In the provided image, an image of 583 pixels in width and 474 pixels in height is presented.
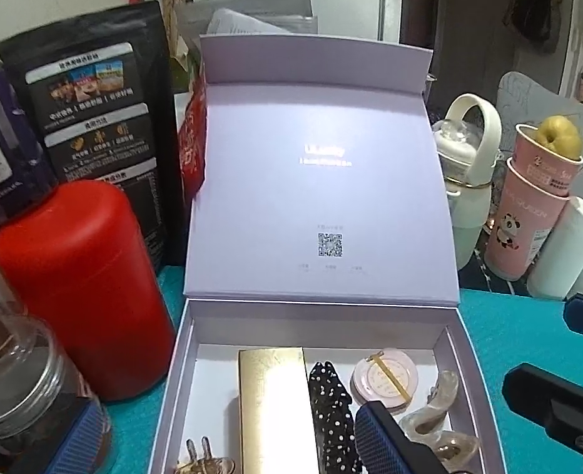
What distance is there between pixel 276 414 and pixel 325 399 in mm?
56

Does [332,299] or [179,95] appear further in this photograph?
[179,95]

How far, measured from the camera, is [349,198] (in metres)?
0.322

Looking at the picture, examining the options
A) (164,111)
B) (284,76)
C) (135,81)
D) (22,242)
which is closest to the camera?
(22,242)

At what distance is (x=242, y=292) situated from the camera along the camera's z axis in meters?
0.286

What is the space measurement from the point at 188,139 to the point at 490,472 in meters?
0.357

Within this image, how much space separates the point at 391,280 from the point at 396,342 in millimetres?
61

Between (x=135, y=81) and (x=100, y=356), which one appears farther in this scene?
(x=135, y=81)

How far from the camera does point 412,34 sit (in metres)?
3.223

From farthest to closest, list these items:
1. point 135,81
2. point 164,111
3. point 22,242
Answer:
point 164,111
point 135,81
point 22,242

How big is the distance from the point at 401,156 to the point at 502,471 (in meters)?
0.269

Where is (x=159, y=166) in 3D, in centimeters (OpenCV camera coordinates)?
(-11.2, -6.4, 31.8)

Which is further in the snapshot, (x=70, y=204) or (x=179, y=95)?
(x=179, y=95)

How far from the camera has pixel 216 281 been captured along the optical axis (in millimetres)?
288

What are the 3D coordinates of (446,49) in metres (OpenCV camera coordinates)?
(1.443, -1.712, 2.992)

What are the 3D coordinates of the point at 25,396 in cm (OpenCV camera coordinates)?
(-13.9, 8.1, 15.4)

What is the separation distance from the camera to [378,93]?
1.228 feet

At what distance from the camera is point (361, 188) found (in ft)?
1.071

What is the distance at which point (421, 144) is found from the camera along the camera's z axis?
0.351 metres

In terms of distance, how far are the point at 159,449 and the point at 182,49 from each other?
531 mm

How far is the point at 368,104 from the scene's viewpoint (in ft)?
1.201

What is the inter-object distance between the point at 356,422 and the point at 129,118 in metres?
0.275

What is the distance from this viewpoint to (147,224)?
0.327 m
